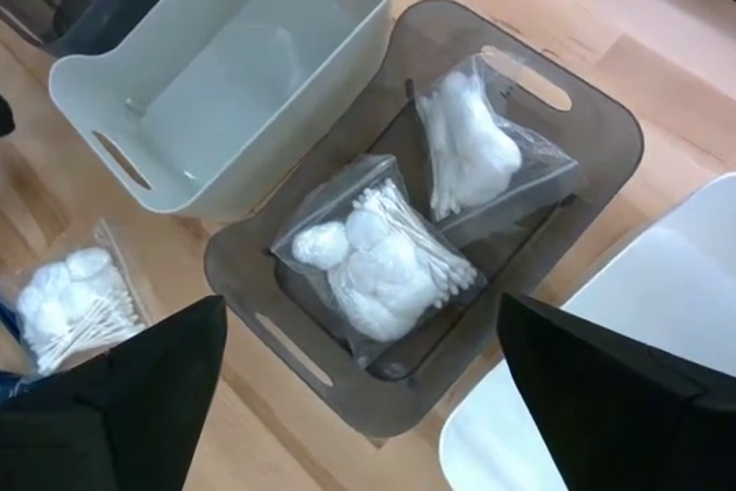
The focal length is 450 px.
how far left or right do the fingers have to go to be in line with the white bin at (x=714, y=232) right 19.0 cm
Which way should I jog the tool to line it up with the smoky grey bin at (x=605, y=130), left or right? right
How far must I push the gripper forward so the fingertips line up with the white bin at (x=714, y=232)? 12.2 cm
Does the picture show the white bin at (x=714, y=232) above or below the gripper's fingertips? above
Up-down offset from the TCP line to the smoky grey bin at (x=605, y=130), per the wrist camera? up 3.3 cm
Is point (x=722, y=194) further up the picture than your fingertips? yes
